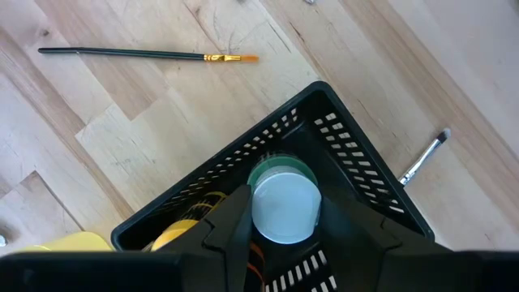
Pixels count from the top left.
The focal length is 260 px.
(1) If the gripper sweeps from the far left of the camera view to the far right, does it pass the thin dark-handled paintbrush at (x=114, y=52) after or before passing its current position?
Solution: Before
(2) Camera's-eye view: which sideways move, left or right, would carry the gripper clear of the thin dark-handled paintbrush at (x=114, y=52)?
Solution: Right
